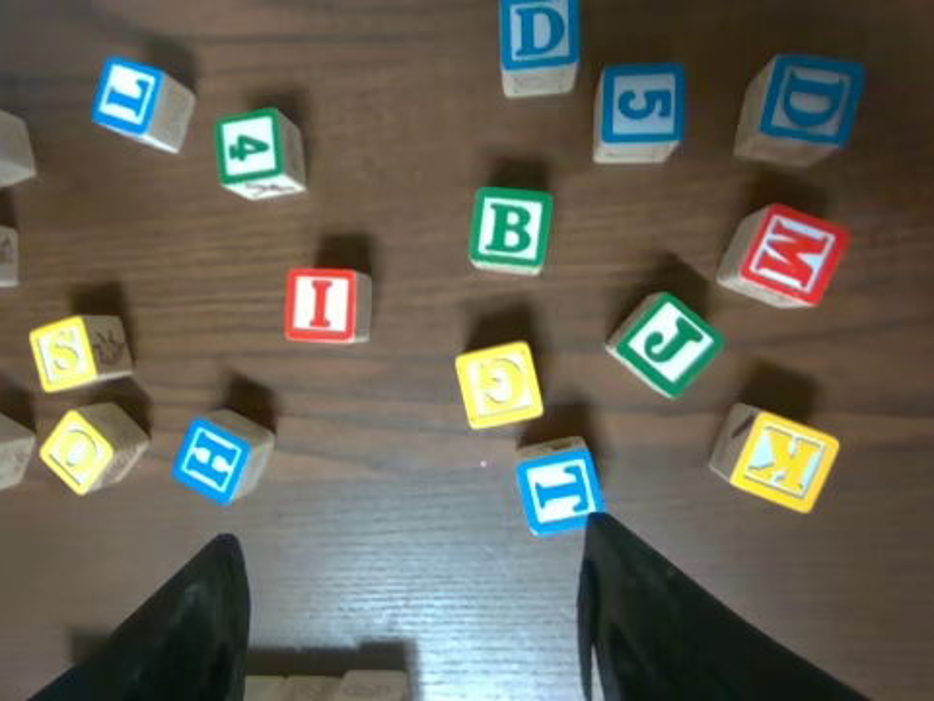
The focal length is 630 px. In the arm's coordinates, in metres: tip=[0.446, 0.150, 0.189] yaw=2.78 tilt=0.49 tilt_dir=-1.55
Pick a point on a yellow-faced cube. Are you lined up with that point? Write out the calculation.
Yellow-faced cube: at (501, 388)
Where the gripper would land: (481, 437)
Offset right in the picture: about 0.009 m
Offset up in the picture: about 0.024 m
Picture right, in the arm's axes = (cos(yaw), sin(yaw)) = (cos(2.78), sin(2.78)) = (-0.935, 0.354)
Picture up, in the arm's axes = (-sin(yaw), cos(yaw)) = (-0.354, -0.935)
Move = offset right * picture right + offset up * picture up = 0.009 * (-0.935, 0.354) + 0.024 * (-0.354, -0.935) = (-0.017, -0.019) m
New position = tip + move = (0.446, 0.150) + (-0.017, -0.019) = (0.429, 0.131) m
Length of the move = sqrt((-0.017)^2 + (-0.019)^2) = 0.025 m
Lined up (within 0.02 m)? 0.025 >= 0.02, so no
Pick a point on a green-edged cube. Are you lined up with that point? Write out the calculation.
Green-edged cube: at (664, 341)
Where the gripper would land: (481, 437)
Offset right in the picture: about 0.072 m
Offset up in the picture: about 0.042 m
Picture right, in the arm's axes = (cos(yaw), sin(yaw)) = (cos(2.78), sin(2.78)) = (-0.935, 0.354)
Picture up, in the arm's axes = (-sin(yaw), cos(yaw)) = (-0.354, -0.935)
Move = offset right * picture right + offset up * picture up = 0.072 * (-0.935, 0.354) + 0.042 * (-0.354, -0.935) = (-0.082, -0.014) m
New position = tip + move = (0.446, 0.150) + (-0.082, -0.014) = (0.364, 0.136) m
Length of the move = sqrt((-0.082)^2 + (-0.014)^2) = 0.083 m
Lined up (within 0.02 m)? 0.083 >= 0.02, so no
